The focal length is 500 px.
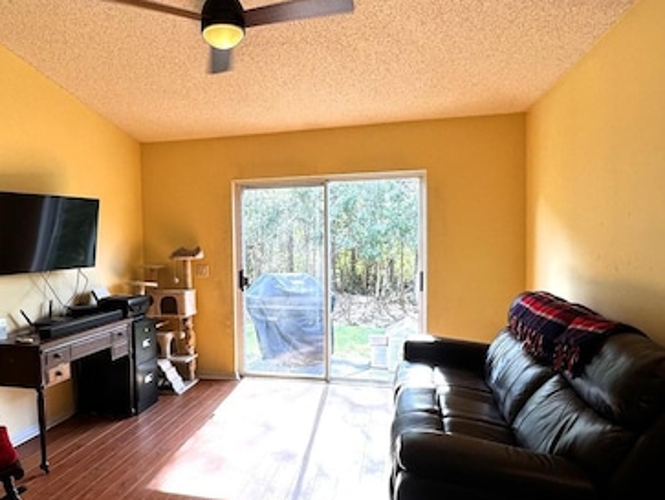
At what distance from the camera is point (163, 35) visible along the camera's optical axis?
3016 mm

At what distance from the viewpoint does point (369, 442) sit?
3342 mm

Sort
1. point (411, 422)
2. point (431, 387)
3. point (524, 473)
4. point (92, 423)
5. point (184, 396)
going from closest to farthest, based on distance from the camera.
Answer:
1. point (524, 473)
2. point (411, 422)
3. point (431, 387)
4. point (92, 423)
5. point (184, 396)

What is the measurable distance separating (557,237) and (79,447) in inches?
139

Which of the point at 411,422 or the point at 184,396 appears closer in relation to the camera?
the point at 411,422

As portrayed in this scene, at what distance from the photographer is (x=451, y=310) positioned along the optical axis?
4.54m

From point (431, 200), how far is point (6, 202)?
3.30 m

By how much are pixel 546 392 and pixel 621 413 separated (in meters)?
0.55

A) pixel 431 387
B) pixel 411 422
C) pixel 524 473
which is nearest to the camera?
pixel 524 473

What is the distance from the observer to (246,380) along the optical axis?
4.70 meters

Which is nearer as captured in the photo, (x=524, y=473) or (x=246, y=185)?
(x=524, y=473)

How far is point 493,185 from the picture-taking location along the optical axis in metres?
4.46

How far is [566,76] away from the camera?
138 inches

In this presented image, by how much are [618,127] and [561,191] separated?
87cm

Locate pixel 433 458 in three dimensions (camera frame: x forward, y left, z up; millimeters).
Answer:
(1724, -324, -704)

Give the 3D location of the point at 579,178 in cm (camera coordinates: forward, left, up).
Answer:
(328, -145, 42)

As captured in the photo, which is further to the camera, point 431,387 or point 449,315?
point 449,315

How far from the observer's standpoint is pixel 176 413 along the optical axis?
3764mm

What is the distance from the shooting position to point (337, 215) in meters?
4.65

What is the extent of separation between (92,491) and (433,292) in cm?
310

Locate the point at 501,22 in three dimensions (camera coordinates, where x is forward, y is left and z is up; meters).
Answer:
(2.96, -0.89, 1.24)

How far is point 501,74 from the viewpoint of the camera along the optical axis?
3617 mm

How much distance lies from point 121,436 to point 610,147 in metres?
3.44
